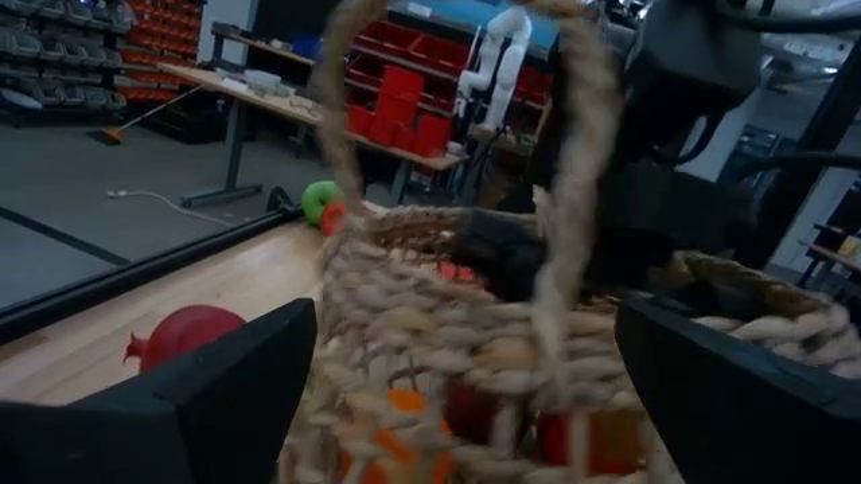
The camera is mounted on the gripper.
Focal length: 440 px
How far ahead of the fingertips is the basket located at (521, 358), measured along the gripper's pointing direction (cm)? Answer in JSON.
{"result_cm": 3.5}
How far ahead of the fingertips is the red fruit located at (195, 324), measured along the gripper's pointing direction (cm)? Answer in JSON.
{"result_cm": 18.5}
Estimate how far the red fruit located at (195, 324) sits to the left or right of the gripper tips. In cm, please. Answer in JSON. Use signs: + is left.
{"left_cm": 18.8}
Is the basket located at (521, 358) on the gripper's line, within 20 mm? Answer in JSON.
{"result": false}
